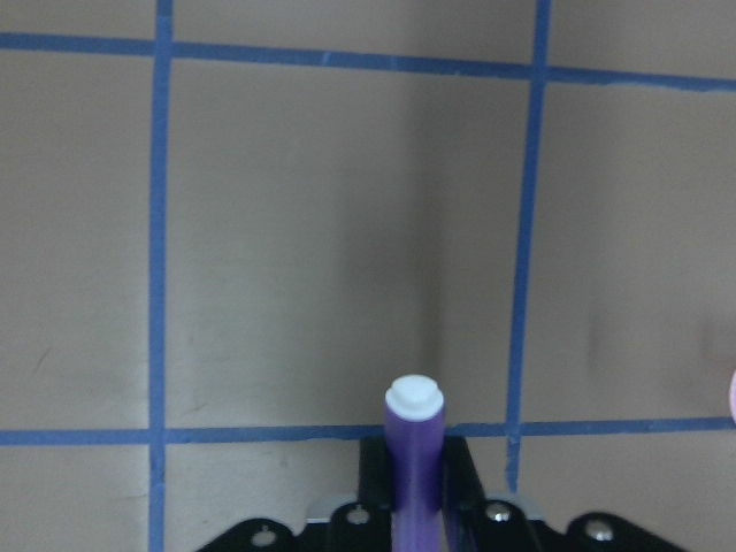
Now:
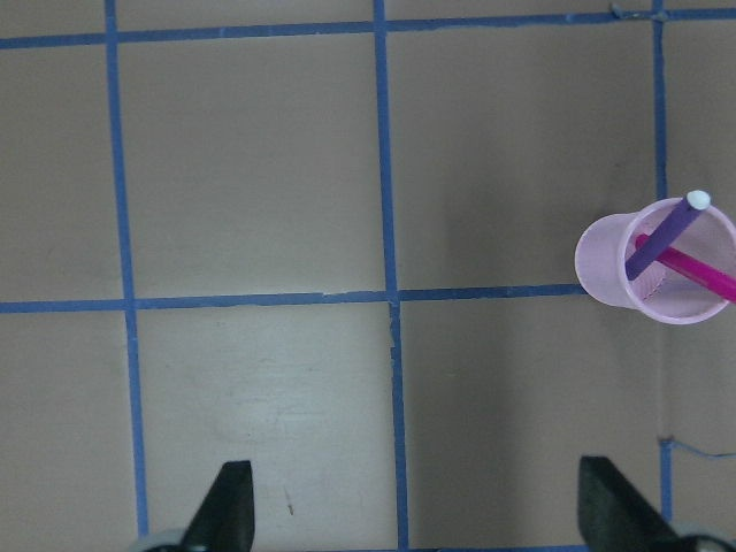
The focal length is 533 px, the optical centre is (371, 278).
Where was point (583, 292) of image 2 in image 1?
[733, 427]
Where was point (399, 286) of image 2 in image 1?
[522, 418]
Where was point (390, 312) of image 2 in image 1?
[507, 450]
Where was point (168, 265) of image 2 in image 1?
[217, 382]
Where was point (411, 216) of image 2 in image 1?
[546, 330]
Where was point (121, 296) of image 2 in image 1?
[145, 424]
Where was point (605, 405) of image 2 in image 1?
out of view
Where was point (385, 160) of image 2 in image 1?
[521, 256]
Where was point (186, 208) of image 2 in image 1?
[248, 306]
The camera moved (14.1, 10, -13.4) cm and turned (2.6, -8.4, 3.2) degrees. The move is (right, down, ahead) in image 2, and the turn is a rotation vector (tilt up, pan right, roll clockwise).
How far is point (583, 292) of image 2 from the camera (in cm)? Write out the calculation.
Same point in image 1: (733, 427)
Lens distortion: small
With the camera's turn undone = (733, 427) rotated by (-2.6, 8.4, -3.2) degrees = (878, 448)
Shift in x = 878 - 583 = 295 px
Pixels from centre = 878 - 371 = 507 px
Depth = (focal length × move right - pixels from centre × move ahead) / shift = (533 × 14.1 - 507 × (-13.4)) / 295 = (7515.3 - (-6793.8)) / 295 = 14309.1 / 295 = 48.5 cm
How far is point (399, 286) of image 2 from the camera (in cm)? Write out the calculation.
Same point in image 1: (522, 418)
Lens distortion: small
With the camera's turn undone = (522, 418) rotated by (-2.6, 8.4, -3.2) degrees = (622, 441)
Shift in x = 622 - 399 = 223 px
Pixels from centre = 622 - 371 = 251 px
Depth = (focal length × move right - pixels from centre × move ahead) / shift = (533 × 14.1 - 251 × (-13.4)) / 223 = (7515.3 - (-3363.4)) / 223 = 10878.7 / 223 = 48.8 cm
